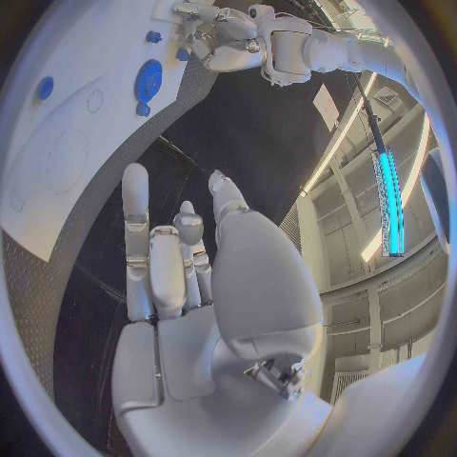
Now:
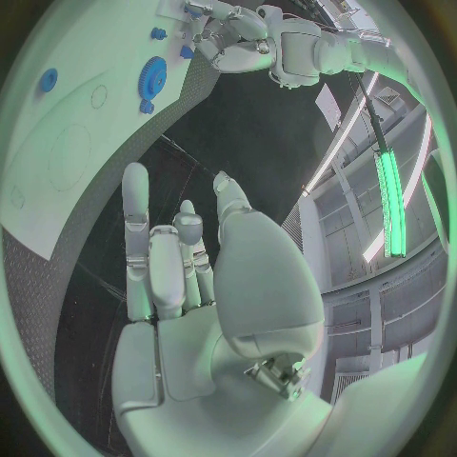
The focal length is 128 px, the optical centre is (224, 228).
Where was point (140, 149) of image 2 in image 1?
[137, 151]
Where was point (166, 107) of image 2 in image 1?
[162, 109]
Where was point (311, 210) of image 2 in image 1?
[310, 210]
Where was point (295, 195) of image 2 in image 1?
[293, 195]
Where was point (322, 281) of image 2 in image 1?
[321, 281]
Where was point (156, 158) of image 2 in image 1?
[154, 159]
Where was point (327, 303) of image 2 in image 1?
[325, 303]
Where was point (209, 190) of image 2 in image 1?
[207, 191]
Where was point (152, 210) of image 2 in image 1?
[152, 211]
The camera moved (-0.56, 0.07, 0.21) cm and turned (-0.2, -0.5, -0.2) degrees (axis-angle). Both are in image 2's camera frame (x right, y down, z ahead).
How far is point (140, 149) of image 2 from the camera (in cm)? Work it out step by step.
In image 1: (137, 151)
Lens distortion: too large to triangulate
Depth by eye ≈ 23.9 cm
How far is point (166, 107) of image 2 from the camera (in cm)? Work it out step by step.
In image 1: (162, 109)
Lens distortion: too large to triangulate
Depth by eye ≈ 24.1 cm
